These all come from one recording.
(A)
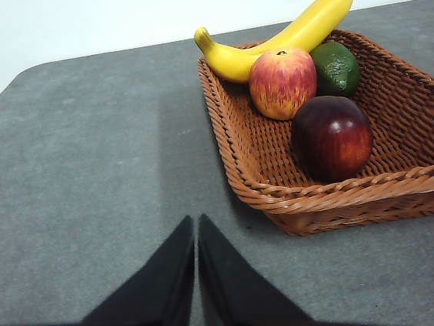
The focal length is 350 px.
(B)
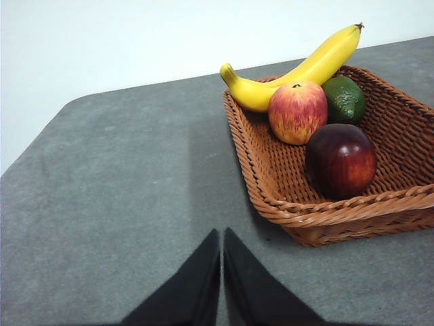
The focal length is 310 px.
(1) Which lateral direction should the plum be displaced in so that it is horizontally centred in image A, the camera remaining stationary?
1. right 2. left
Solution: 2
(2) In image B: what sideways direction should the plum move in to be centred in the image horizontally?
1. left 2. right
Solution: 1
